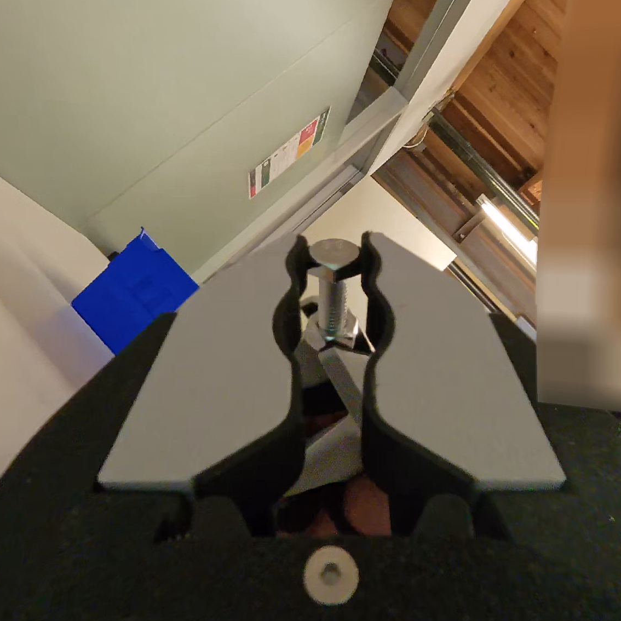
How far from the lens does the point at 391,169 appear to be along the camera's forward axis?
12.377 feet

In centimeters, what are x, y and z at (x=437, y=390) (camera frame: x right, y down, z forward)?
(2.3, 1.4, 7.8)

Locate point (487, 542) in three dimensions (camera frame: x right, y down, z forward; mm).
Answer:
(22, 28, 55)

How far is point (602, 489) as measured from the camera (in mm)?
63

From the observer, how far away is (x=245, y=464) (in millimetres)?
69

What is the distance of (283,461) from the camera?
0.074 m

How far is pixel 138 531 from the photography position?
0.061 metres

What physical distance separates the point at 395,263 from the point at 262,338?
4.2 cm

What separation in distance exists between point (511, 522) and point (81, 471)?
6.1cm

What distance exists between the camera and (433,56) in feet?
6.570

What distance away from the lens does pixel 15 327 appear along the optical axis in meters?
0.294

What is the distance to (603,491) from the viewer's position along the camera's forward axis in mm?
63

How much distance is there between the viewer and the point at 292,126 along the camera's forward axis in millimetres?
1521

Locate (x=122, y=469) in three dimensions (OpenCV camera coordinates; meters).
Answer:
(-0.027, 0.023, 0.069)

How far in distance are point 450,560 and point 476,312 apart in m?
0.055
